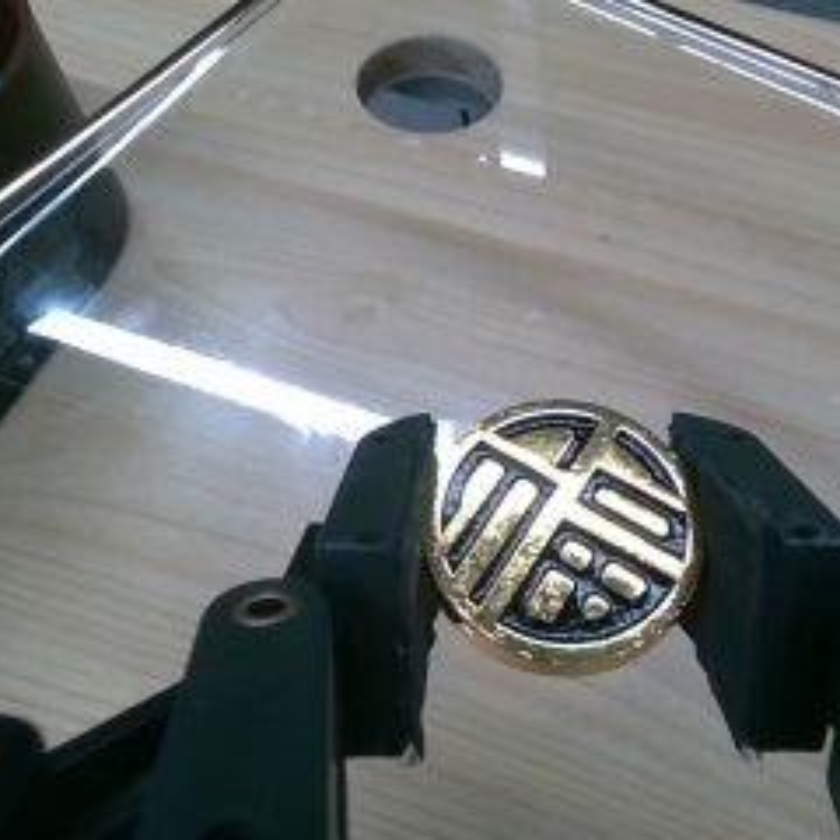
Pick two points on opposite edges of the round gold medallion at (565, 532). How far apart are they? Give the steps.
Actual size ≈ 3.2 cm
Opposite edges: (565, 404), (565, 673)
Apparent size = 673 - 404 = 269 px
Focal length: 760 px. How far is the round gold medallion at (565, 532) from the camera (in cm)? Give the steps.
Distance from the camera = focal length · actual size / apparent size = 760 · 3.2 / 269 = 9.0 cm
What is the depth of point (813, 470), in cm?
19.7
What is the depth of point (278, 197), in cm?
23.4
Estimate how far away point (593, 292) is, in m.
0.22
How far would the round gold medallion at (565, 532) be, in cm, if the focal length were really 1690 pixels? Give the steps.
Distance from the camera = focal length · actual size / apparent size = 1690 · 3.2 / 269 = 20.1 cm
